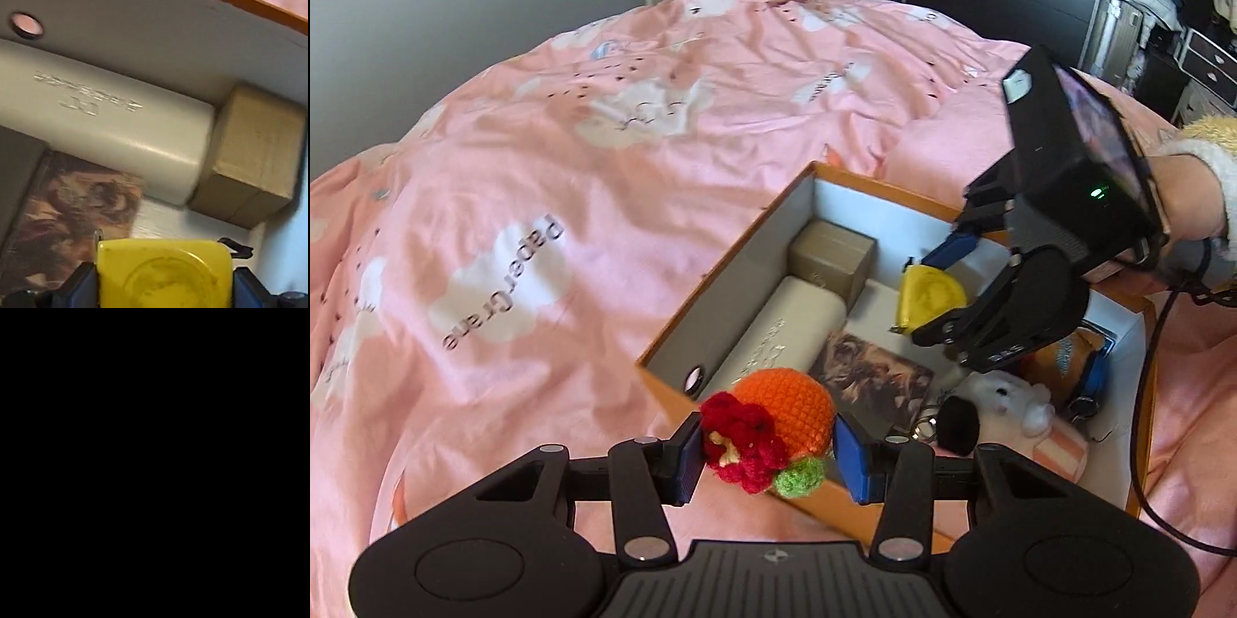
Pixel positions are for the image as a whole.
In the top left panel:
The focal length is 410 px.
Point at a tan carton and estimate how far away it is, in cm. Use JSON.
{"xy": [255, 153], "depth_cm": 20.2}
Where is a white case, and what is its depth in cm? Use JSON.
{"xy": [85, 110], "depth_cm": 22.7}
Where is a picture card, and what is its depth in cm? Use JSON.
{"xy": [74, 213], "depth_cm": 20.8}
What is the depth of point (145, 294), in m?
0.135
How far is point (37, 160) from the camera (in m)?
0.209
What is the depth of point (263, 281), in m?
0.215
